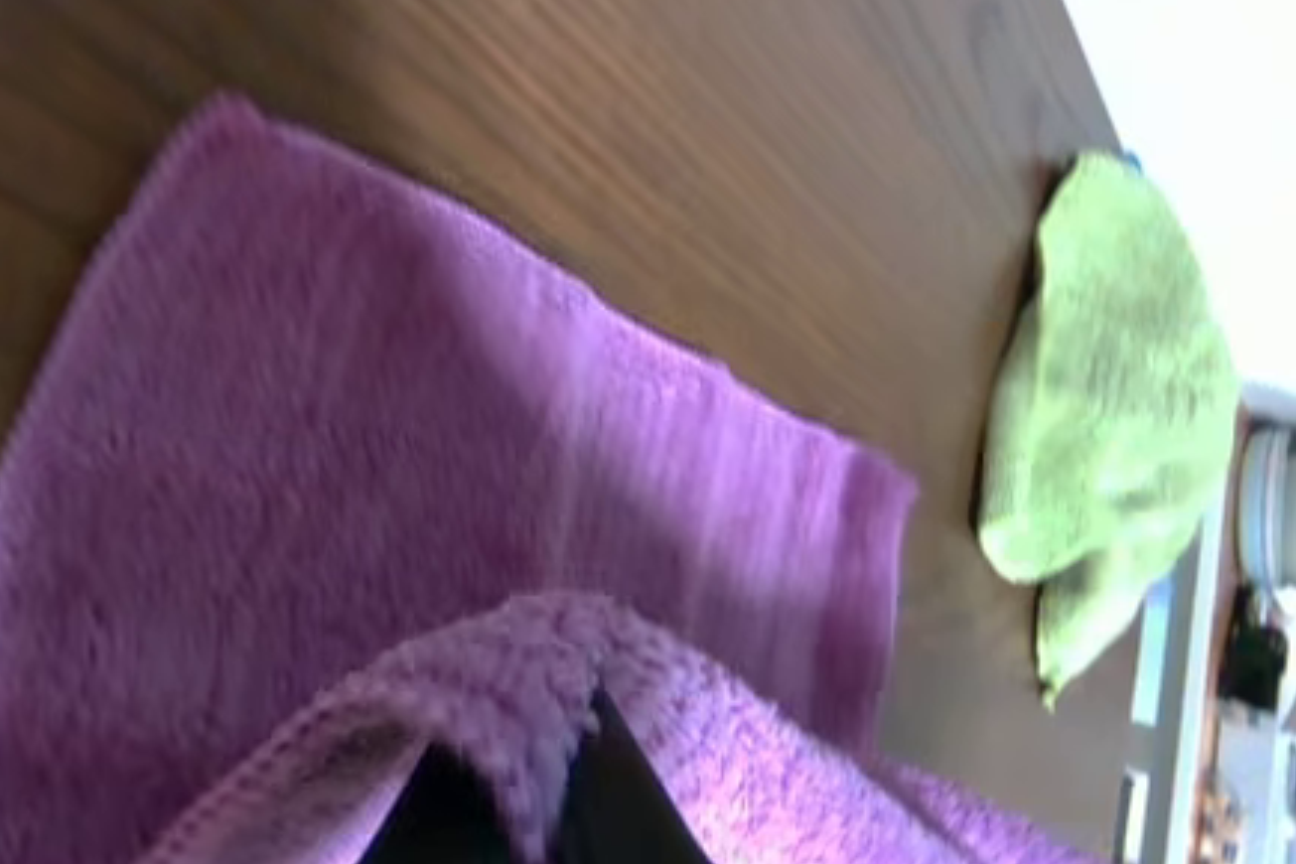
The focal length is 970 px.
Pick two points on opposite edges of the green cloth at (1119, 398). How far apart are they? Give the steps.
True span ≈ 27.1 cm
Edges: (1041, 681), (1171, 213)
Span in the image = √((1171 − 1041)² + (681 − 213)²) = 486 px
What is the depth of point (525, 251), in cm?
21.8
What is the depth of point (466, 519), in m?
0.210
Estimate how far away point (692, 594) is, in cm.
27.7
